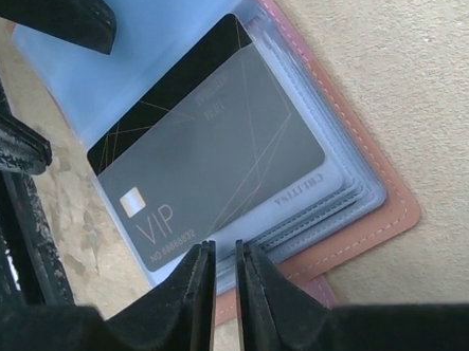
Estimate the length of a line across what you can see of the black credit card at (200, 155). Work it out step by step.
Actual size ≈ 5.4 cm
Opposite edges: (154, 86), (240, 216)
Apparent size = √((240 - 154)² + (216 - 86)²) = 156 px
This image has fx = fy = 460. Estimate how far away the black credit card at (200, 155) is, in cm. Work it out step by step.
Depth = focal length · actual size / apparent size = 460 · 5.4 / 156 = 15.9 cm
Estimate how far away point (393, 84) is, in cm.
13.4
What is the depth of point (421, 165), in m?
0.134
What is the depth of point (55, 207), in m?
0.222
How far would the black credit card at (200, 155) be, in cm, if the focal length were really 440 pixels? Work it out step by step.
Depth = focal length · actual size / apparent size = 440 · 5.4 / 156 = 15.2 cm
